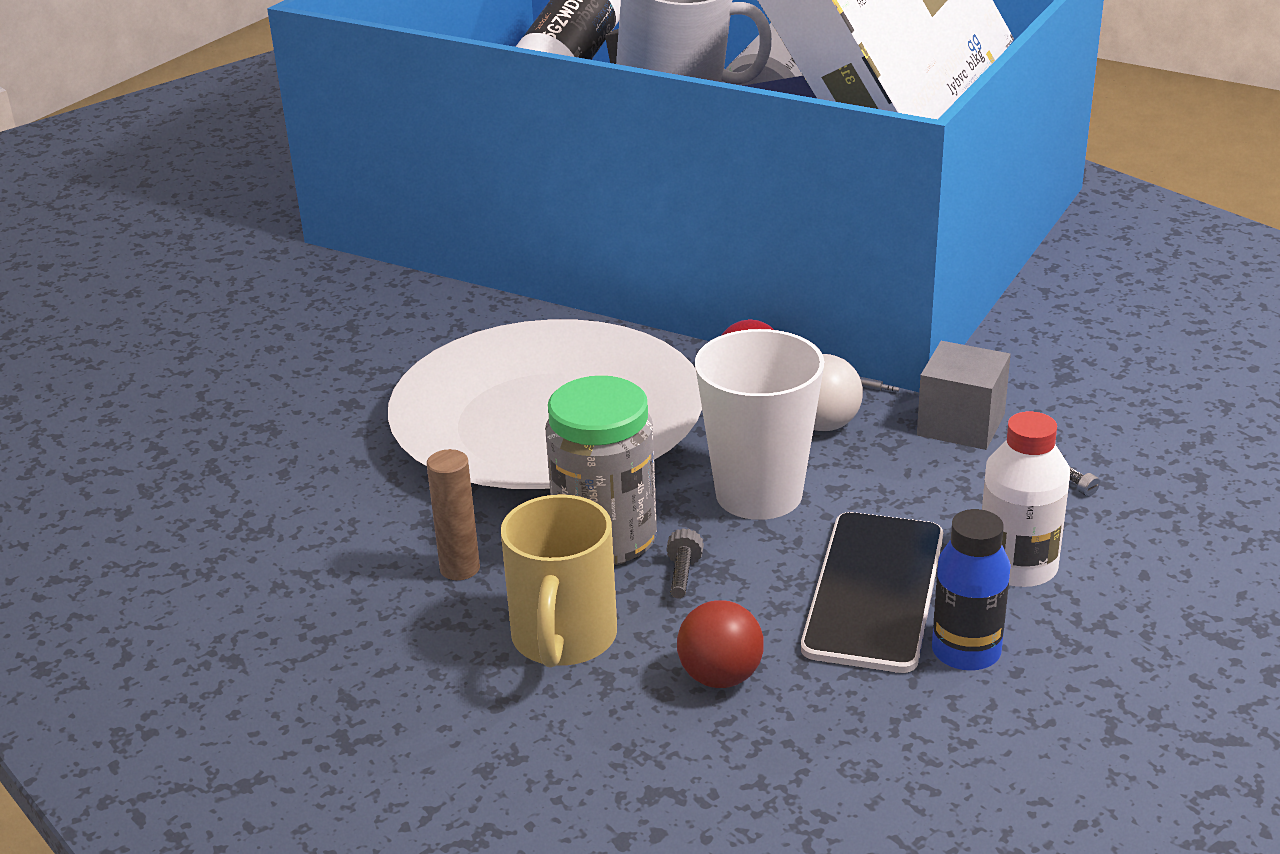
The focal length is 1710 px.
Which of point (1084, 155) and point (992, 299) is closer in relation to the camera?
point (992, 299)

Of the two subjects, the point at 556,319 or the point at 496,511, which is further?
the point at 556,319

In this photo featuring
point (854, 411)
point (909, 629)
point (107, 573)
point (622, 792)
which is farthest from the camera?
point (854, 411)

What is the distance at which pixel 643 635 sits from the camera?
108.0 cm

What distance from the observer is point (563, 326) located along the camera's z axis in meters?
1.367

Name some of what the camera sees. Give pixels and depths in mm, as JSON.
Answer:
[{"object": "cup", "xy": [759, 425], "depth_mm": 1124}, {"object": "jar", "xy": [606, 456], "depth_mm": 1085}]

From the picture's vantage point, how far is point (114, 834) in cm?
95.3

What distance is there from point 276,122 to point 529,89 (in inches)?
21.26

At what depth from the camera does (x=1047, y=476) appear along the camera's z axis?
1066mm

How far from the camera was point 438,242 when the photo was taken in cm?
147.5

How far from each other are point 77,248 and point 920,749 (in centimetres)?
95.6

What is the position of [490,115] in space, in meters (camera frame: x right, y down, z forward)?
(-0.120, -0.251, 1.377)

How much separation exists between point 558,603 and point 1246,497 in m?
0.494

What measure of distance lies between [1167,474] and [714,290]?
1.229 ft

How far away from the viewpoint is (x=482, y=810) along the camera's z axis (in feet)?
3.145

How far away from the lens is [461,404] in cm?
130.7

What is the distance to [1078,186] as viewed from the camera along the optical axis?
158.0 centimetres

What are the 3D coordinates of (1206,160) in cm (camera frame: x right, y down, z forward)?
(102.0, -48.0, 307.6)
